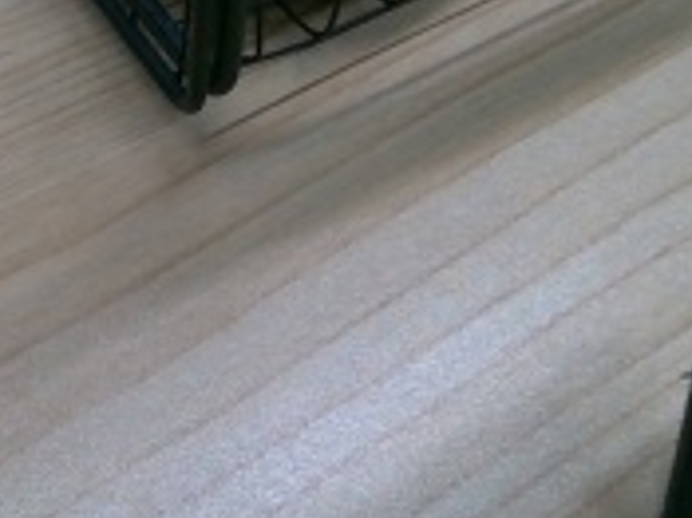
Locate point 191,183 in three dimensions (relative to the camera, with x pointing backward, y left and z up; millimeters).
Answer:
(-119, 22, 10)

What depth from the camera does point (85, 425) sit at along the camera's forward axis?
98 mm

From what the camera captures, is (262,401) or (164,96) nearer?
(262,401)

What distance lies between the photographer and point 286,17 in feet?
0.45

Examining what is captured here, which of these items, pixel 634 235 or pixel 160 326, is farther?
pixel 634 235

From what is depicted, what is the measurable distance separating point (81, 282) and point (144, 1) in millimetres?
45

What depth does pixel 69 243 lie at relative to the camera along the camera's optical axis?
11.0 cm

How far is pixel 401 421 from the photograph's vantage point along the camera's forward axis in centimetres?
10.6

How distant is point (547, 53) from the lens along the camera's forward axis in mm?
143

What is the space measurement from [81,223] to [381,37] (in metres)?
0.06

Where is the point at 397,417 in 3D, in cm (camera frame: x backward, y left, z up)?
(-10.6, -0.6, -1.9)

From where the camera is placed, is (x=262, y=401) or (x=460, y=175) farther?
(x=460, y=175)

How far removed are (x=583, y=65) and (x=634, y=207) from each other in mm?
26

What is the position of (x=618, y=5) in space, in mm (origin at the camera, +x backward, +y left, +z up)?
(-151, -41, 39)

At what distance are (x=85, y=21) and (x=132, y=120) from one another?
0.83 inches

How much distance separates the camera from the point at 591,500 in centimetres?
10.5

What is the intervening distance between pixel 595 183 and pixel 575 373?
30mm

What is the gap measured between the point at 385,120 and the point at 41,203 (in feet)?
0.17

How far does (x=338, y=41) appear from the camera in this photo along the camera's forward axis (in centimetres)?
13.8

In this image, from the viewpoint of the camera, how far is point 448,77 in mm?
138

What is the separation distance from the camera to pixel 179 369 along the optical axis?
0.10 meters
